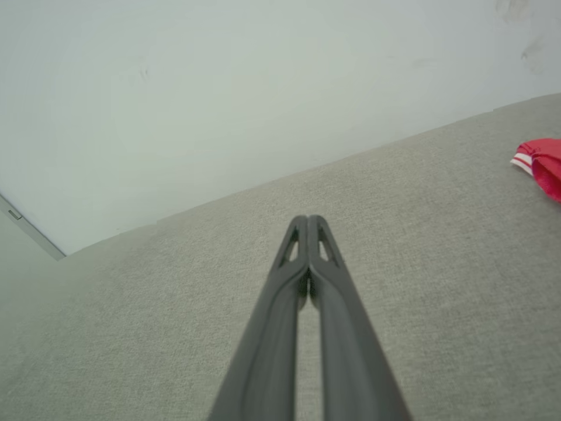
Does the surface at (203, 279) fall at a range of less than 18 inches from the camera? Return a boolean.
True

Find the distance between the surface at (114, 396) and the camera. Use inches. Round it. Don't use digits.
Ten inches

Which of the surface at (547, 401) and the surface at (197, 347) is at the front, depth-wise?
The surface at (547, 401)

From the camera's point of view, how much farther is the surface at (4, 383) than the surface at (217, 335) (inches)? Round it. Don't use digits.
Three inches

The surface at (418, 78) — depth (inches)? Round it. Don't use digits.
Twenty-two inches

